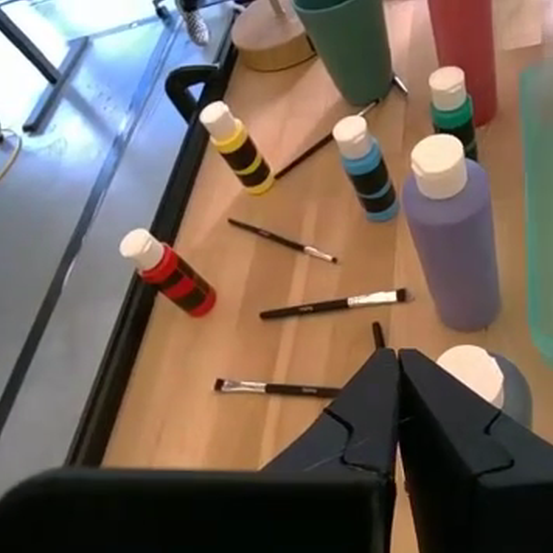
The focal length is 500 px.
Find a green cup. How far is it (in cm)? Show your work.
Location: (344, 22)
Edges: (318, 53), (387, 43)
Apparent size = √((387 − 318)² + (53 − 43)²) = 70 px
Physical size ≈ 6.9 cm
Depth = focal length × physical size ÷ apparent size = 500 × 6.9 ÷ 70 = 49.3 cm
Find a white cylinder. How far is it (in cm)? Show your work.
Location: (437, 154)
Edges: (434, 136), (444, 198)
Apparent size = √((444 − 434)² + (198 − 136)²) = 63 px
Physical size ≈ 3.2 cm
Depth = focal length × physical size ÷ apparent size = 500 × 3.2 ÷ 63 = 25.4 cm
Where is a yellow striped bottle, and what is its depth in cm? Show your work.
Location: (233, 143)
Edges: (209, 104), (262, 192)
Apparent size = √((262 − 209)² + (192 − 104)²) = 103 px
Physical size ≈ 10.1 cm
Depth = focal length × physical size ÷ apparent size = 500 × 10.1 ÷ 103 = 49.0 cm
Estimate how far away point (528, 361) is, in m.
0.353
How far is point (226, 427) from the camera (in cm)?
39.9
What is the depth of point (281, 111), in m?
0.589
